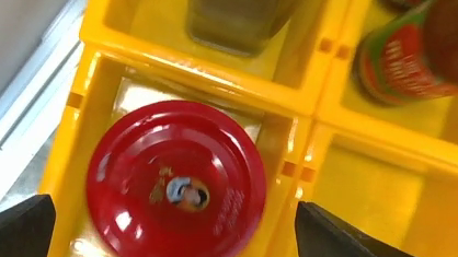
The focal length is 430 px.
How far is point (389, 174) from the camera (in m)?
0.294
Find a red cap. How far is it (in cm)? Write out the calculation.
Pixel: (176, 179)
Opposite edges: (87, 188), (265, 188)
Size in pixels = 265 - 87 = 178 px
Real size ≈ 6.4 cm
Depth = focal length × real size / size in pixels = 430 × 6.4 / 178 = 15.5 cm
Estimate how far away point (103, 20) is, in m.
0.202
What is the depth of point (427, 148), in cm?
21.1
